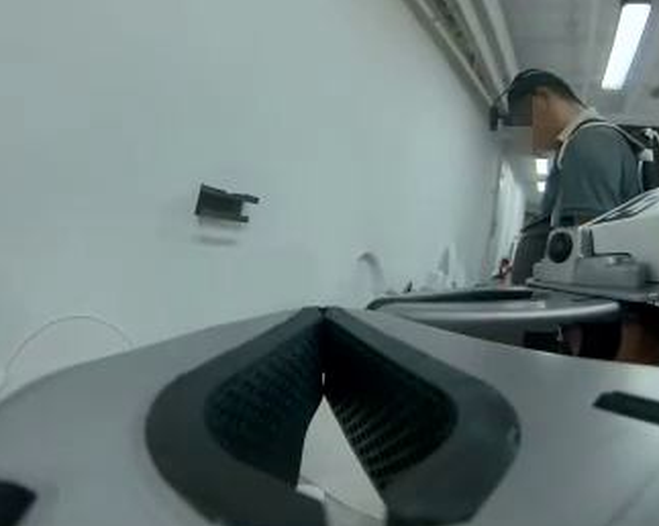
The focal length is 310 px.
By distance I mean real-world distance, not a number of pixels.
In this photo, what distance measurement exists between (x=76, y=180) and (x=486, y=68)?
2804 mm

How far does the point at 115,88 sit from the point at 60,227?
38.4cm

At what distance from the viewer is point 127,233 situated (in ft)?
2.511

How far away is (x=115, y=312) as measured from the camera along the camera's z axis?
2.659 feet

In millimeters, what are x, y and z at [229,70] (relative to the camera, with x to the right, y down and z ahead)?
(-323, -592, 809)

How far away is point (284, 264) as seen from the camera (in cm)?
126.6

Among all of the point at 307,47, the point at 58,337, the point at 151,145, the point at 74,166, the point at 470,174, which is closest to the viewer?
the point at 58,337

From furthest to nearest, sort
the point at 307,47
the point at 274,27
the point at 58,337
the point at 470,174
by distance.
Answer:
1. the point at 470,174
2. the point at 307,47
3. the point at 274,27
4. the point at 58,337

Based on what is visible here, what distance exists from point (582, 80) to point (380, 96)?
98.05 inches

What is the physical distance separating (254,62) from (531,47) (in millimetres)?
2629

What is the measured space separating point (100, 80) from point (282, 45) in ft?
2.144

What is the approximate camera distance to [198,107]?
2.580ft

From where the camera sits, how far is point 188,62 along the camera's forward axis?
2.316ft

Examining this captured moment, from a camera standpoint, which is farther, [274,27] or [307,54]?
[307,54]

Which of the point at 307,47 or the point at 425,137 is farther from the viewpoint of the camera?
the point at 425,137

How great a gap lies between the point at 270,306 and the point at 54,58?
1105 millimetres

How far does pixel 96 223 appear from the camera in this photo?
2.278 ft

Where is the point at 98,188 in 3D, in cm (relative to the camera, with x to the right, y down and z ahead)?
(-59.4, -15.4, 66.7)

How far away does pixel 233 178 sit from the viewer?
3.165ft

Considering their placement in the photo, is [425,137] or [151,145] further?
[425,137]

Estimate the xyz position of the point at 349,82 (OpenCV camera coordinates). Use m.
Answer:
(0.102, -0.819, 1.243)

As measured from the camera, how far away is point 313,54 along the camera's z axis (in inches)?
40.74

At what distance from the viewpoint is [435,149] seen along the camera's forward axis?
85.08 inches
